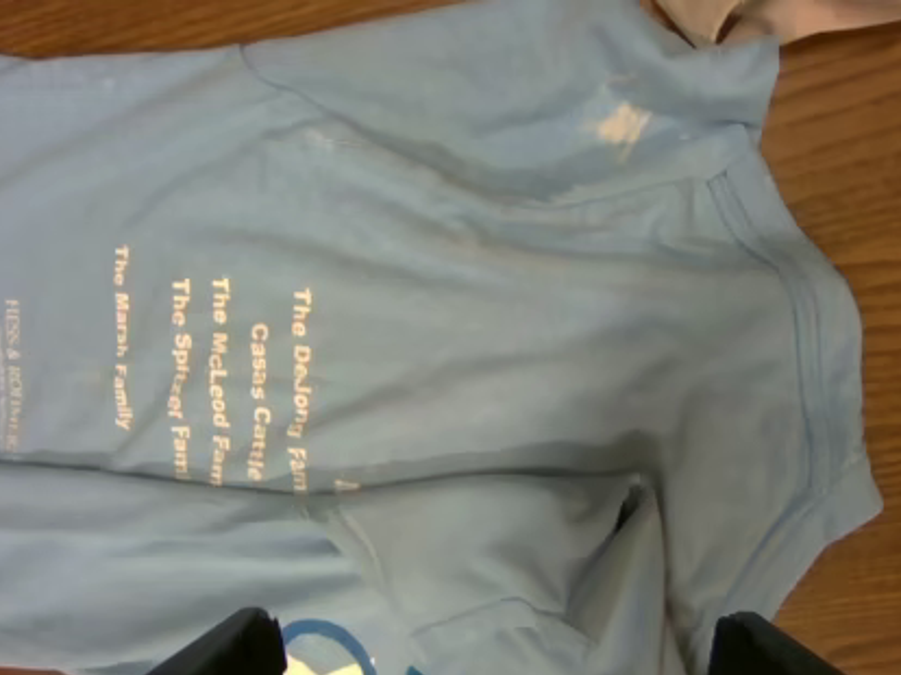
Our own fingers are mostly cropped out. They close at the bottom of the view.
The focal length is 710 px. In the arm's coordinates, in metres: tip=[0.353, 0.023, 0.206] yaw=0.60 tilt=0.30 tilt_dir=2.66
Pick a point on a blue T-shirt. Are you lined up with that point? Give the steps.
Blue T-shirt: at (342, 323)
Where the gripper would land: (567, 389)
Offset right in the picture ≈ -0.101 m
Offset up in the picture ≈ 0.026 m
Picture right, in the arm's axes = (cos(yaw), sin(yaw)) = (cos(0.60), sin(0.60)) = (0.825, 0.565)
Picture up, in the arm's axes = (-sin(yaw), cos(yaw)) = (-0.565, 0.825)
Move = offset right · picture right + offset up · picture up = -0.101 · (0.825, 0.565) + 0.026 · (-0.565, 0.825) = (-0.098, -0.036) m
Goal = tip + move = (0.353, 0.023) + (-0.098, -0.036) = (0.255, -0.013) m
Distance to move = √((-0.098)² + (-0.036)²) = 0.104 m
Lined up (within 0.02 m)? 0.104 ≥ 0.02, so no
